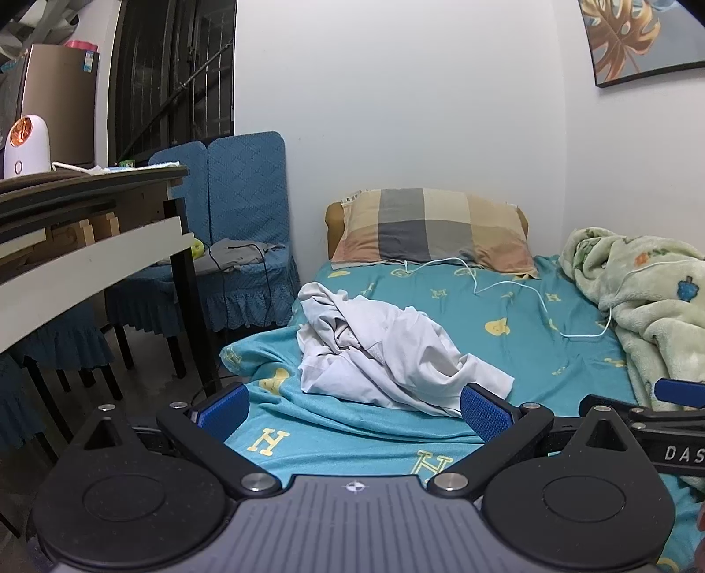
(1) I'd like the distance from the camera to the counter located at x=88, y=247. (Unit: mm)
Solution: Estimated at 434 mm.
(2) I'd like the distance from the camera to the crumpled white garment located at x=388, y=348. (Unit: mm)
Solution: Estimated at 436 mm.
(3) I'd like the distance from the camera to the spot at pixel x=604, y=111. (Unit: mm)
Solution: Estimated at 827 mm.
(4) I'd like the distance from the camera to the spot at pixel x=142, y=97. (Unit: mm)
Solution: Estimated at 1274 mm.
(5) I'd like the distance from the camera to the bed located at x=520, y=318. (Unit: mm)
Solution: Estimated at 690 mm.
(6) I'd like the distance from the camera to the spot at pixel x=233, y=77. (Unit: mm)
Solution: Estimated at 1183 mm.
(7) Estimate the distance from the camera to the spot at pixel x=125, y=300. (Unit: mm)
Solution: Maybe 1037 mm.
